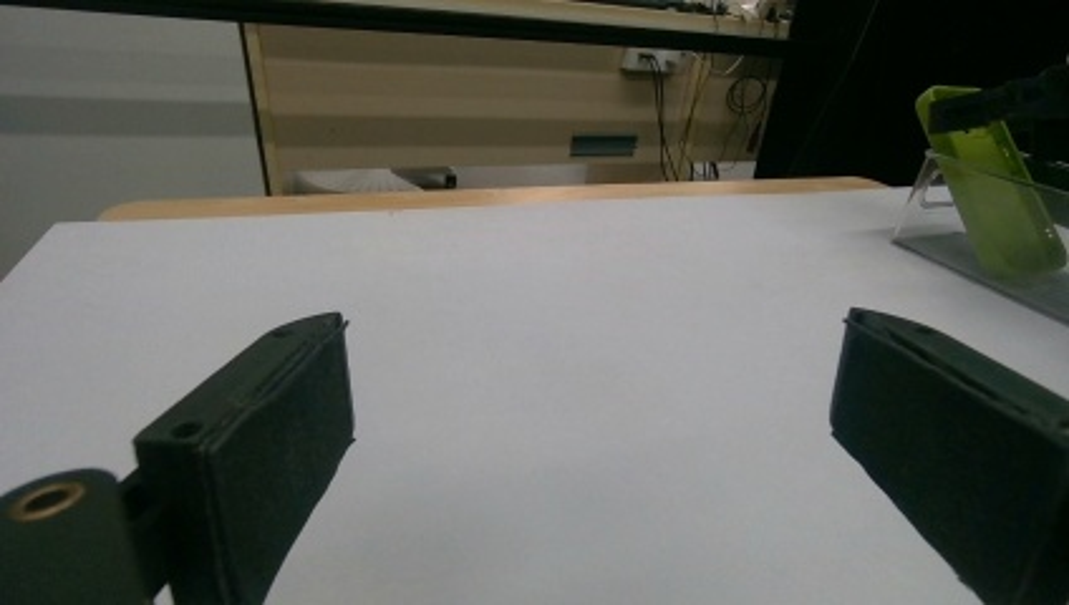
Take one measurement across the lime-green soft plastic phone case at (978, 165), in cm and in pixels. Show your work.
Real span ≈ 14.2 cm
Edge pixels: (941, 86), (1031, 275)
Apparent span = √((1031 - 941)² + (275 - 86)²) = 209 px
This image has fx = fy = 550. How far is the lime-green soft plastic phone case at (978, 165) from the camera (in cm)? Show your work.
Distance from the camera = focal length × real span / apparent span = 550 × 14.2 / 209 = 37.4 cm
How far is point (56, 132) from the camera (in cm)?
111.9
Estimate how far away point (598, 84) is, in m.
1.50
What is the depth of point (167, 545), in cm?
5.9
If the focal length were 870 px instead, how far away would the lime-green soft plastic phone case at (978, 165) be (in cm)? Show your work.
Distance from the camera = focal length × real span / apparent span = 870 × 14.2 / 209 = 59.1 cm
